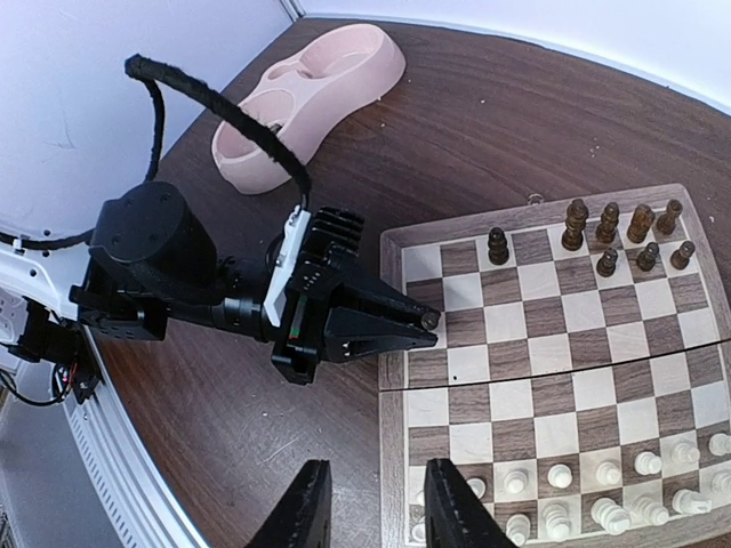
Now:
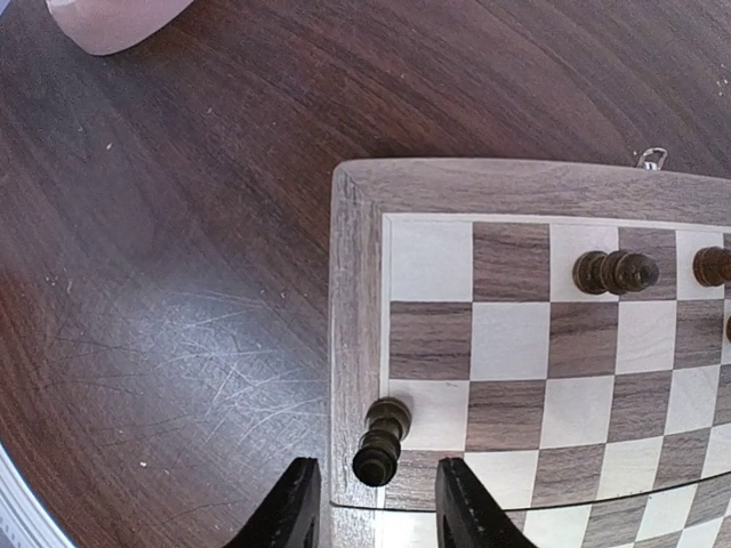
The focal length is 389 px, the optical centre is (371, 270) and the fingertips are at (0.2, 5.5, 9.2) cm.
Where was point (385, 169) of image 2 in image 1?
[401, 230]
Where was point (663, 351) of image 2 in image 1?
[549, 286]
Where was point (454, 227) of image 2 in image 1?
[431, 248]
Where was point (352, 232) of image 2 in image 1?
[389, 256]
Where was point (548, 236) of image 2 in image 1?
[475, 245]
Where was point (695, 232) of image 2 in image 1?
[559, 227]
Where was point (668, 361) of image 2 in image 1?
[554, 291]
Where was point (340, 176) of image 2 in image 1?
[383, 236]
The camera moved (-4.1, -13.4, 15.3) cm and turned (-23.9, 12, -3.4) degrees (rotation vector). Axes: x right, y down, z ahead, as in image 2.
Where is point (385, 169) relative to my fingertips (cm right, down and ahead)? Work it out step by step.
Same point in image 1: (401, 230)
Lens distortion: small
With the camera's turn undone = (401, 230) rotated by (23.9, -12, 3.4) degrees = (324, 46)
Parallax in y = 46 - 169 = -123 px
Pixels from centre = 46 - 270 = -224 px
Depth = (focal length * move down - pixels from centre * move ahead) / parallax = (389 * (-13.4) - (-224) * 15.3) / (-123) = (-5212.6 - (-3427.2)) / (-123) = -1785.4 / (-123) = 14.5 cm
Right of the camera = (x - centre x) * depth / focal length = (385 - 371) * 14.5 / 389 = 0.5 cm
Down from the camera = (y - centre y) * depth / focal length = (169 - 270) * 14.5 / 389 = -3.8 cm
Offset = (right, down, depth) - fingertips = (0.5, -3.8, 14.5) - (0.2, 5.5, 9.2) = (0.3, -9.3, 5.3) cm
Between the fingers? no
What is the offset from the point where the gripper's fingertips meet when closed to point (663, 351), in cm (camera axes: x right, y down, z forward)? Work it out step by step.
Same point in image 1: (549, 286)
Lens distortion: too large to triangulate
Estimated depth: about 12.8 cm
Right of the camera: about 12.2 cm
Down from the camera: about 3.4 cm
Offset = (right, down, depth) - fingertips = (12.2, 3.4, 12.8) - (0.2, 5.5, 9.2) = (12.0, -2.1, 3.6) cm
Between the fingers? no
